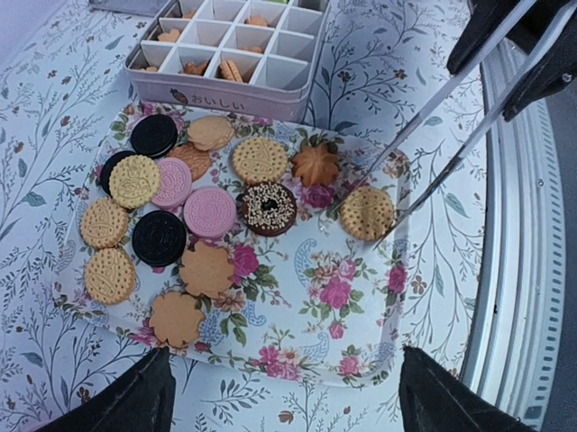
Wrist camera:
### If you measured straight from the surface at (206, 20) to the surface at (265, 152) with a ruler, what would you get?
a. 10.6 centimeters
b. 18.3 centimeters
b

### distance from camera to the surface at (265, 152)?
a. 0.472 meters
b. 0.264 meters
b

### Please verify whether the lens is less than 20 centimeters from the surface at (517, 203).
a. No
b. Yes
a

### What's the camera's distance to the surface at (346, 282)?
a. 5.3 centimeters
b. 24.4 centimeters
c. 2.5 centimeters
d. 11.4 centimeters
b

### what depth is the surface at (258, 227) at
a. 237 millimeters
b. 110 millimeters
a

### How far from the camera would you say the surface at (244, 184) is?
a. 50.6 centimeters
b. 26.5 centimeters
b

